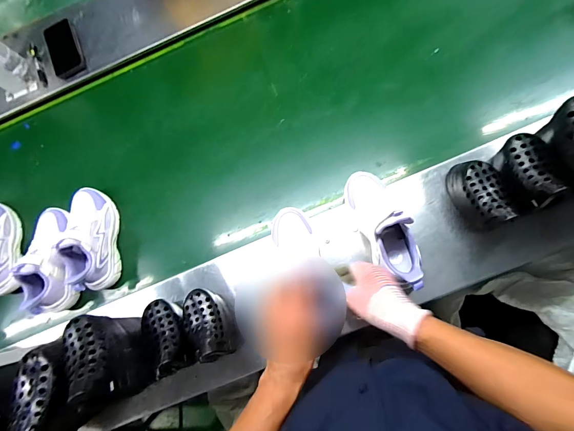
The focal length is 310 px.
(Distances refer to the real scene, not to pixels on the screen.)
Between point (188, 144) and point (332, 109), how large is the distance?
1.108ft

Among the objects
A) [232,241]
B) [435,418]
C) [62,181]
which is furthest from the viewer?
[62,181]

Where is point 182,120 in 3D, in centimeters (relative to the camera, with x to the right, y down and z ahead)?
(-24.3, -22.0, 71.2)

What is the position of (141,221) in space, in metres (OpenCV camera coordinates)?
(-0.337, 0.014, 0.705)

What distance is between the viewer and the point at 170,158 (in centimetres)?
69.3

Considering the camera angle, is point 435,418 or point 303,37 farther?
point 303,37

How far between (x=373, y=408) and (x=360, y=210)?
1.199ft

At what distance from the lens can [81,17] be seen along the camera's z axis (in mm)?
800

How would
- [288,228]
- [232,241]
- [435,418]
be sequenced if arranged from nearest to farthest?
[435,418] < [288,228] < [232,241]

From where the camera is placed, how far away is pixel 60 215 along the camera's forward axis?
694 millimetres

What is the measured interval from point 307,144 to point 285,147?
0.052 meters

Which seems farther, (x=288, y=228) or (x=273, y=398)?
(x=288, y=228)

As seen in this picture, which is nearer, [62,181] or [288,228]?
[288,228]

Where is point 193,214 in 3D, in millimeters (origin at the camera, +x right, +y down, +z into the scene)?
(-211, -2, 691)

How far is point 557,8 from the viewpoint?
2.250 ft

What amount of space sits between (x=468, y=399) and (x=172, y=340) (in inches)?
17.79

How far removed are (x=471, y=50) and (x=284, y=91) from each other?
445 mm

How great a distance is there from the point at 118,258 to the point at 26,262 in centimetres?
16.3

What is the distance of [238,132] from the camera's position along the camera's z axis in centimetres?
71.1

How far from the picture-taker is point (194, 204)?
69.2 cm

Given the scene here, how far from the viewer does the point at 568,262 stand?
2.721ft

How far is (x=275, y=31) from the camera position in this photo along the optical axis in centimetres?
78.0

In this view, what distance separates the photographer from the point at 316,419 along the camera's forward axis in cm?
34.1
